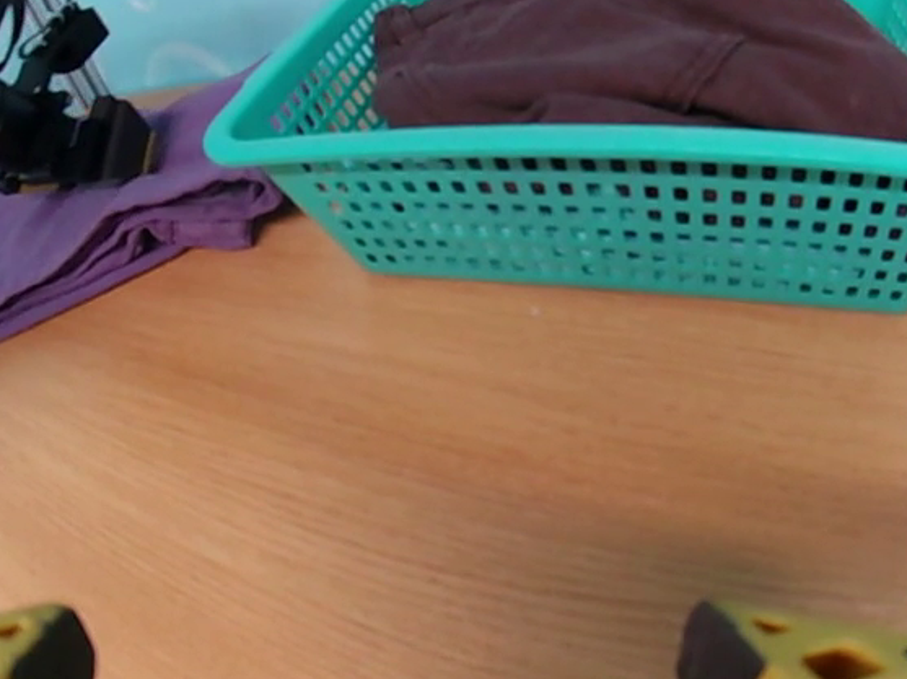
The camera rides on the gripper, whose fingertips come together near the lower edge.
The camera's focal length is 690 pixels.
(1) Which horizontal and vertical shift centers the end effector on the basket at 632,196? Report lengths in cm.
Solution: Right by 8.3 cm, up by 1.8 cm.
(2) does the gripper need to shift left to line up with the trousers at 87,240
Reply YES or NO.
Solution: YES.
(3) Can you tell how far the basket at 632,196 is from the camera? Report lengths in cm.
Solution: 22.6 cm.
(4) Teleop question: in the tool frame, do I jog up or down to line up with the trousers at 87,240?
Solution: Down.
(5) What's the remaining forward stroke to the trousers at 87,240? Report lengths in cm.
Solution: 33.8 cm.
